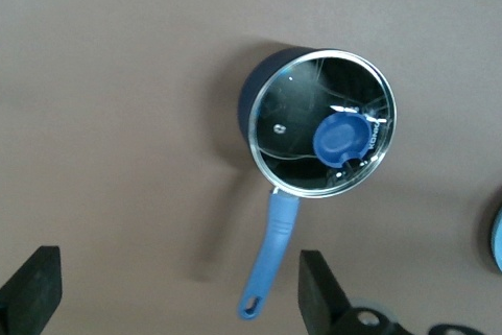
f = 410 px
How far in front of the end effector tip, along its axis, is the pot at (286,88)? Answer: Roughly 29 centimetres ahead of the tips.
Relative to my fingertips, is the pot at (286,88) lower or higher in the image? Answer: The pot at (286,88) is higher in the image.
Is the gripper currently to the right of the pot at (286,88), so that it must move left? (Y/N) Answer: N.
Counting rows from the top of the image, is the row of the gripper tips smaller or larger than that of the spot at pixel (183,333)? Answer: The row number is smaller for the gripper tips.
